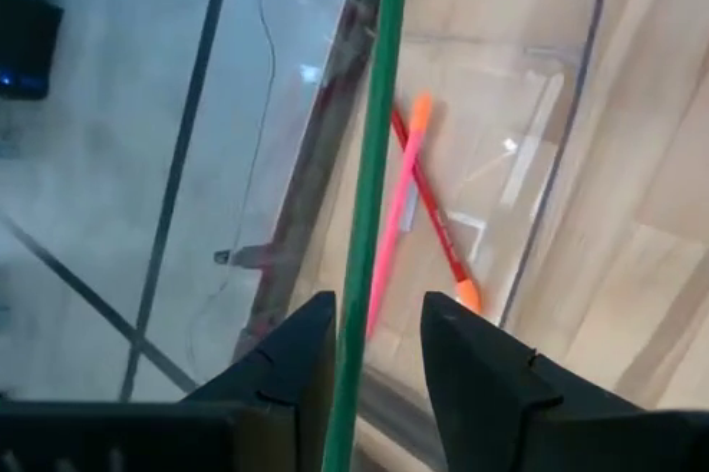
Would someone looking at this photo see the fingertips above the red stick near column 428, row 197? no
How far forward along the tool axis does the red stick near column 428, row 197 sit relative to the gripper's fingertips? 19.7 centimetres
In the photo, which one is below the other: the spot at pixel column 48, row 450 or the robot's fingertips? the spot at pixel column 48, row 450
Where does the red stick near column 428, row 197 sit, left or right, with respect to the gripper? right
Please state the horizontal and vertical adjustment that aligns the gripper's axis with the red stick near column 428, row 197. right by 4.7 centimetres, then down by 2.4 centimetres
